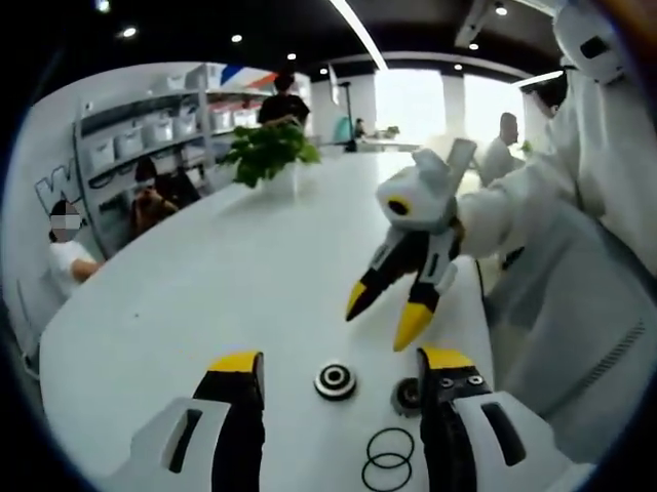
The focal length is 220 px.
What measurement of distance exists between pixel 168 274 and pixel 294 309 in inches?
13.84

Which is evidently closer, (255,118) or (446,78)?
(255,118)

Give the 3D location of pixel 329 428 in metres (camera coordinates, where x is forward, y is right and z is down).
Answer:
(0.155, -0.006, 0.169)

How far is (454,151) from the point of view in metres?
0.98

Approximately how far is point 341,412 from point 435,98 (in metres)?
5.33

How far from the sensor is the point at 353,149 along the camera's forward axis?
1.95 meters

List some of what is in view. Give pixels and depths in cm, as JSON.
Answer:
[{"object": "plant", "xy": [268, 149], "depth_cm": 64.5}, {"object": "dark wheel", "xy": [335, 380], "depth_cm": 18.6}]

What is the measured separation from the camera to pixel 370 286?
242 mm

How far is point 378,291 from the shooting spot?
0.800 ft

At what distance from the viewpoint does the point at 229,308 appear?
31.0cm

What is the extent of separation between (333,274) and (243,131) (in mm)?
636

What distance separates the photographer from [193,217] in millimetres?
744

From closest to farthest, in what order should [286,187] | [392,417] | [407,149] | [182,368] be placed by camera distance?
1. [392,417]
2. [182,368]
3. [286,187]
4. [407,149]

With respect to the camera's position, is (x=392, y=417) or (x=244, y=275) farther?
(x=244, y=275)

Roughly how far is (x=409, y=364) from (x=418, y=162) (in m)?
0.21

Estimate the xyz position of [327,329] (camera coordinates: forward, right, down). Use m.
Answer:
(0.266, -0.009, 0.102)

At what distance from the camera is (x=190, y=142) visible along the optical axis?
1.96m

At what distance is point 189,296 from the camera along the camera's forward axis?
1.098 ft
